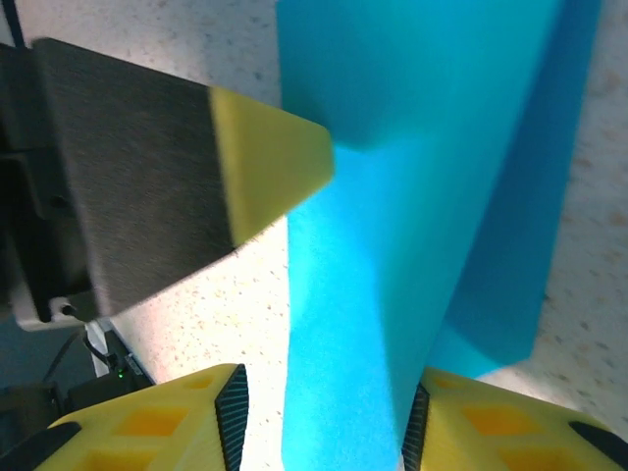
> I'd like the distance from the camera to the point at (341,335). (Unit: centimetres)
About 14.4 cm.
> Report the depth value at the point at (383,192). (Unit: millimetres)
About 115 mm from the camera.
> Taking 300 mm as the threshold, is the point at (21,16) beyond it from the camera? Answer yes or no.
Yes
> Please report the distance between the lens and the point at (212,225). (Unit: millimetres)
85 mm from the camera.
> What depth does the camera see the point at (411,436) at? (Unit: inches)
Maybe 3.0 in.
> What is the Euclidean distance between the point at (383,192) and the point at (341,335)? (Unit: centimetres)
Looks like 5.9 cm.
